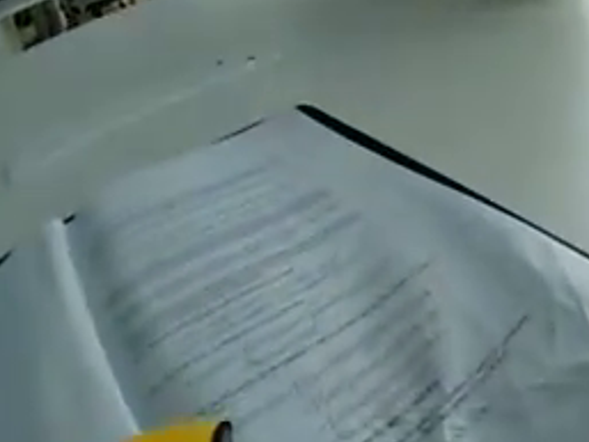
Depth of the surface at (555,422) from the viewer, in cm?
Roughly 13.0 cm.
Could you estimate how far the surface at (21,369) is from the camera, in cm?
It's about 20.2 cm away.
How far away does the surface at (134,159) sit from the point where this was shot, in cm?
Maybe 35.4 cm.
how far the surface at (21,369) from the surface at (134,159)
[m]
Approximately 0.192 m.
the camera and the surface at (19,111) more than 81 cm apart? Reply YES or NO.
NO
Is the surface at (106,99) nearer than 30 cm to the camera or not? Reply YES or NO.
NO
